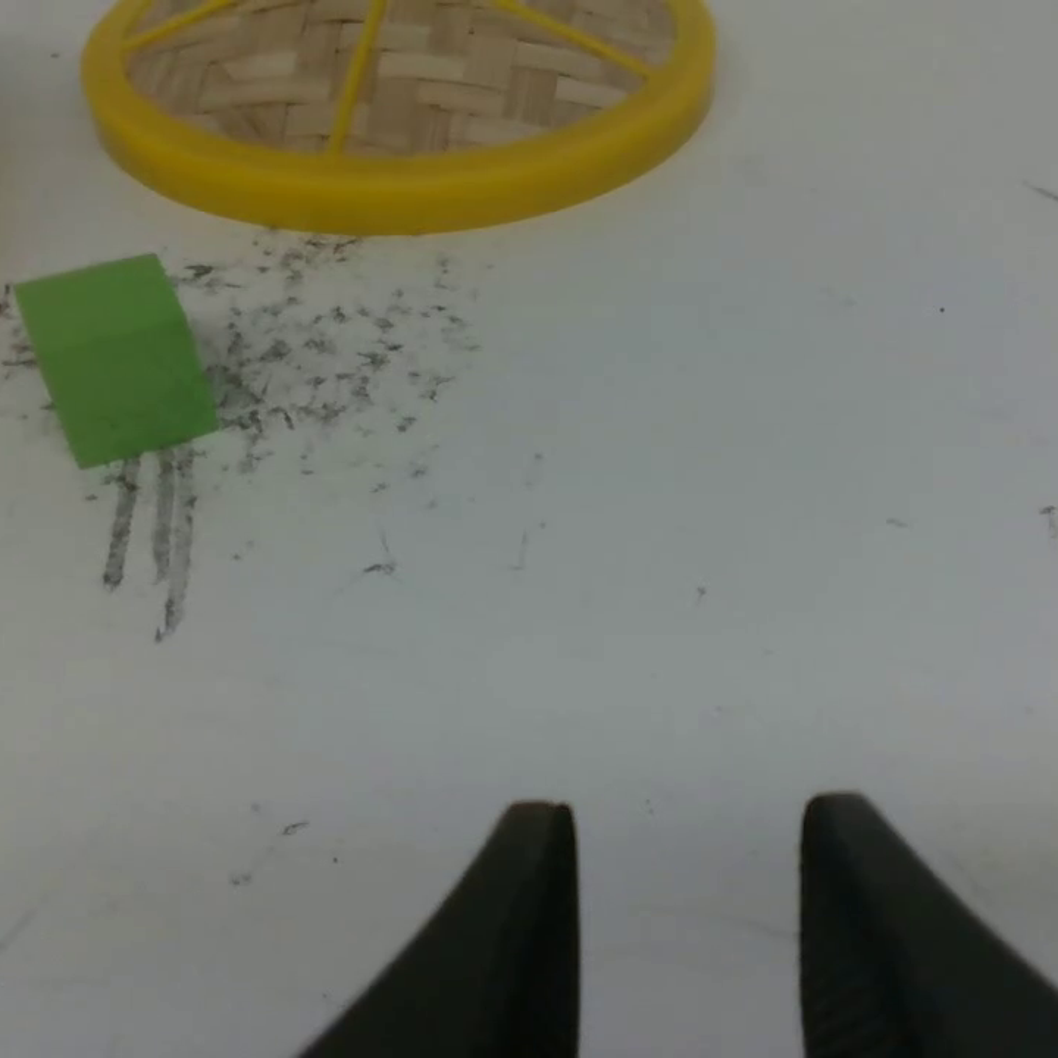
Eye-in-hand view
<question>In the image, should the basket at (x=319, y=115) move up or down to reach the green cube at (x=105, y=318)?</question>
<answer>Down</answer>
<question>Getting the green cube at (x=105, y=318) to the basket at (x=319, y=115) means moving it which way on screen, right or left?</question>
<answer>Right</answer>
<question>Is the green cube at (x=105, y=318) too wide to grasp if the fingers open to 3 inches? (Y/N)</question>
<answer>N</answer>
